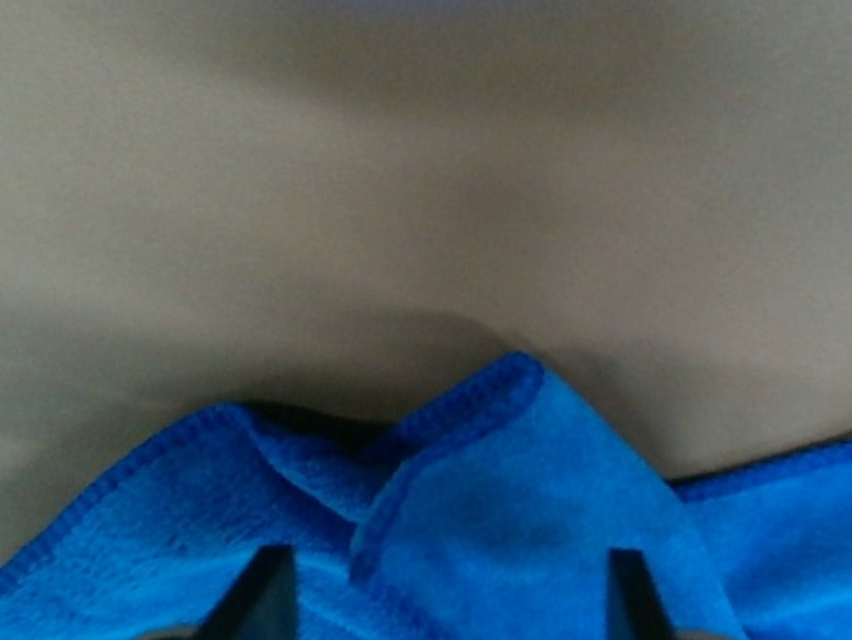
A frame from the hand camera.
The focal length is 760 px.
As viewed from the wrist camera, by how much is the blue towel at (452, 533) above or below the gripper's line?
up 1.5 cm
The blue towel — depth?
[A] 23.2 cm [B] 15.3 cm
[B]
